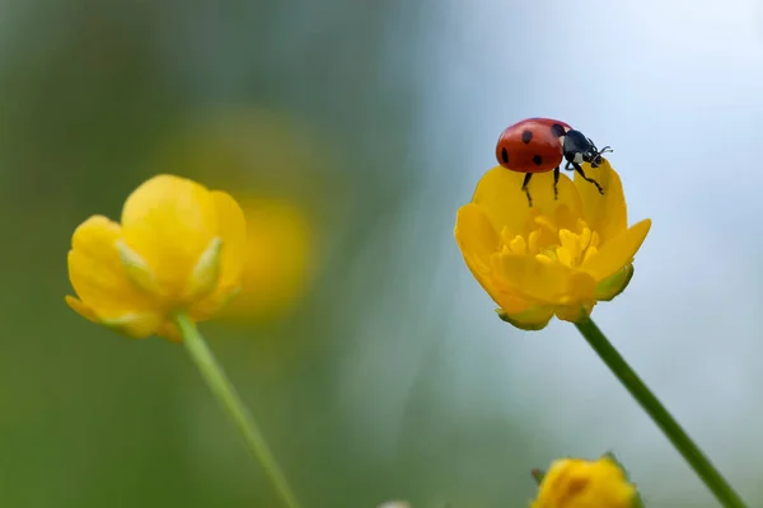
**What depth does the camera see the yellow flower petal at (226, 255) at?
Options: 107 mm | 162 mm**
107 mm

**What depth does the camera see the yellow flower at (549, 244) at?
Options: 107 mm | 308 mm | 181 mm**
107 mm

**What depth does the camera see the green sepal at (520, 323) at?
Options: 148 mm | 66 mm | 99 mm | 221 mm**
99 mm

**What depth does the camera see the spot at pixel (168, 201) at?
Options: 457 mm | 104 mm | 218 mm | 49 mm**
104 mm

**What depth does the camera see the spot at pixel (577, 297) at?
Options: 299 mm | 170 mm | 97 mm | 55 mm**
97 mm

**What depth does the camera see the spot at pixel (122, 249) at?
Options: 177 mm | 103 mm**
103 mm

